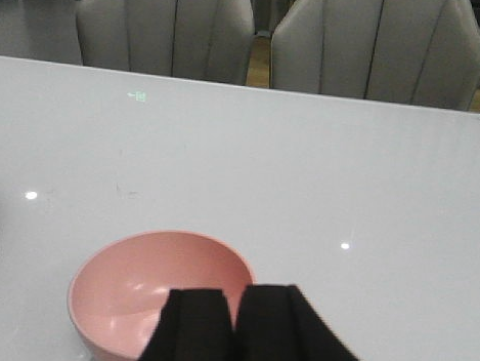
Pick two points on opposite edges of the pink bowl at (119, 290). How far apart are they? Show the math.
Real size: about 13.3 cm
Opposite edges: (77, 328), (234, 251)
Size in the image = sqrt((234 - 77)^2 + (328 - 251)^2) = 175 px
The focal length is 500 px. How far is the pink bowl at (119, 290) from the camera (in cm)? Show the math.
Distance = focal length * real size / size in the image = 500 * 13.3 / 175 = 38.0 cm
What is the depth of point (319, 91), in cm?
122.0
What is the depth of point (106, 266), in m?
0.402
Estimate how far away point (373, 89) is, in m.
1.205
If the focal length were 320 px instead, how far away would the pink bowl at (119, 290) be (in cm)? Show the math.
Distance = focal length * real size / size in the image = 320 * 13.3 / 175 = 24.3 cm
